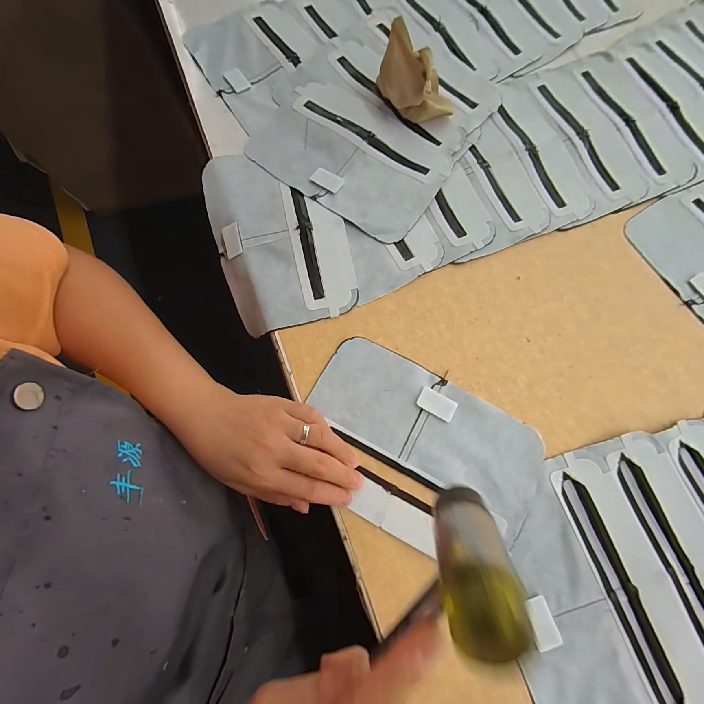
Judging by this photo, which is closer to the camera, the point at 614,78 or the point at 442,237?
the point at 442,237

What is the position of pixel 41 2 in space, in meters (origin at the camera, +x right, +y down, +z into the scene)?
(-0.625, -0.703, 0.651)

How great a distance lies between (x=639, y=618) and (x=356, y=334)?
30.8cm

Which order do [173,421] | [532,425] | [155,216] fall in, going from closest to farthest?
[173,421] → [532,425] → [155,216]

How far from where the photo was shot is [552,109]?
364 mm

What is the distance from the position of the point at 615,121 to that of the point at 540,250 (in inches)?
7.33

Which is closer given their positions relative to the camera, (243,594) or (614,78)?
(243,594)

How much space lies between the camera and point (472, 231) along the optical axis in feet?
1.059

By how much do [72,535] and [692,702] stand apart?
416 mm

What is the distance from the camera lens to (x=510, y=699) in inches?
8.94

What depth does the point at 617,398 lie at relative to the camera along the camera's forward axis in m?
0.289

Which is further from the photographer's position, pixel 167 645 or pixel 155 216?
pixel 155 216

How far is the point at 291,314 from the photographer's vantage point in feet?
0.967

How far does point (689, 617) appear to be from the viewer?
24.2cm

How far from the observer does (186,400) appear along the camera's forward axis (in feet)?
0.802

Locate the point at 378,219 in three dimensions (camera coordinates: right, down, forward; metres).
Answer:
(0.026, -0.131, 0.319)

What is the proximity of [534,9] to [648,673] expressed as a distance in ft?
2.219

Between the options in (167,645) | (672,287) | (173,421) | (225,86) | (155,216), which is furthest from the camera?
(155,216)

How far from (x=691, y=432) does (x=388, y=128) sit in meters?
0.405

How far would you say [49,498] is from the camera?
0.162 m

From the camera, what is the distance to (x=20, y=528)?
0.147m

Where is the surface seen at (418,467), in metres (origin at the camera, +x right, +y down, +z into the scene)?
(0.055, 0.096, 0.267)

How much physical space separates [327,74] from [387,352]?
0.317 meters
